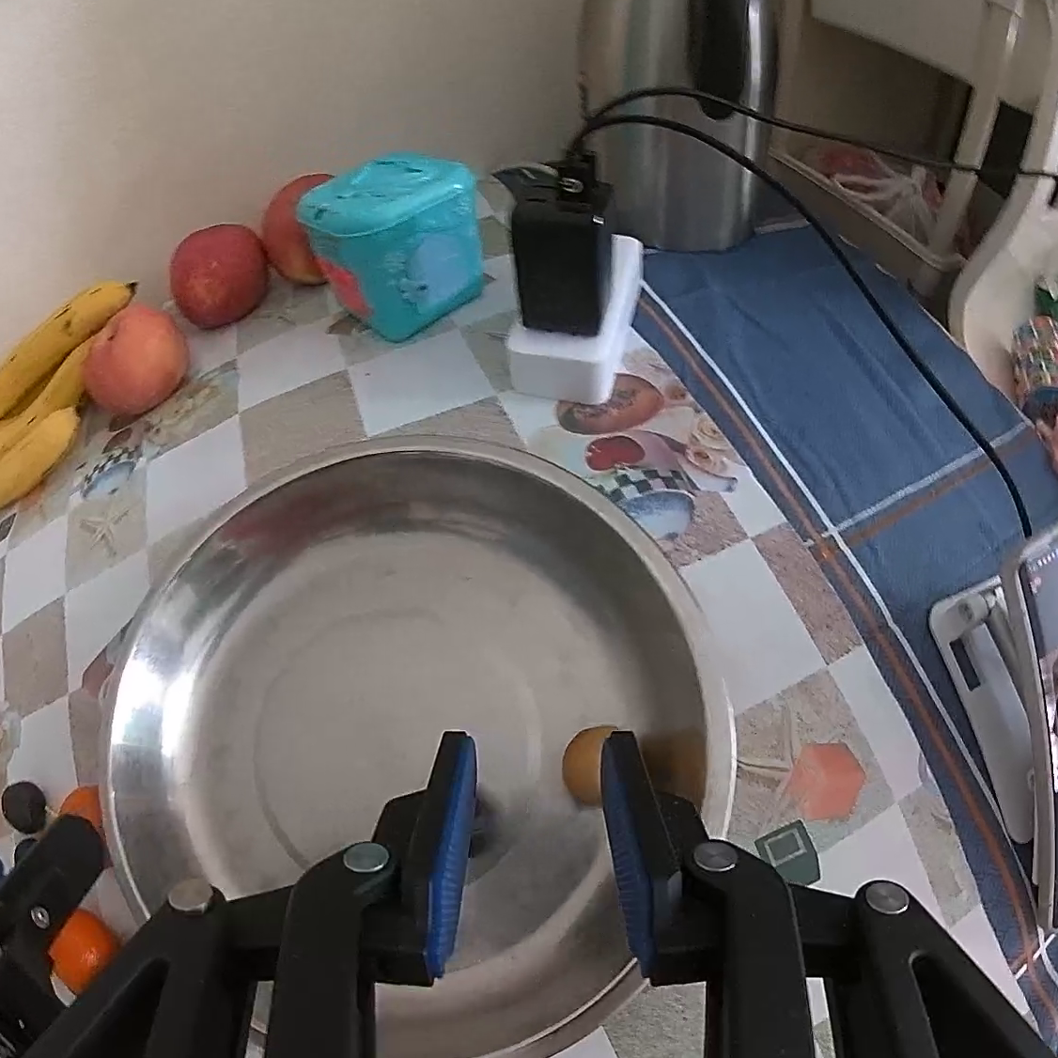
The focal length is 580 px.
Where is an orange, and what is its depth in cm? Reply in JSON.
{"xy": [94, 945], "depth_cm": 15.4}
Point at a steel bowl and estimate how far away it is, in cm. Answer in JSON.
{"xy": [386, 594], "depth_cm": 23.2}
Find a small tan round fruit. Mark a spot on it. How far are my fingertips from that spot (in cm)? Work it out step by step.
Where the fingertips would meet: at (537, 760), depth ≈ 12.9 cm
Small tan round fruit: at (584, 751), depth ≈ 18.2 cm
Ahead = object depth - fingertip depth = 18.2 - 12.9 = 5.3 cm
Right of the fingertips ≈ 1.6 cm
Down from the fingertips ≈ 1.2 cm
Distance = √(ahead² + right² + down²) = √(5.3² + 1.6² + 1.2²) = 5.7 cm
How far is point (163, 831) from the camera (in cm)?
18.2
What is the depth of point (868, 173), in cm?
33.2
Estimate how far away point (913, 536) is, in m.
0.224
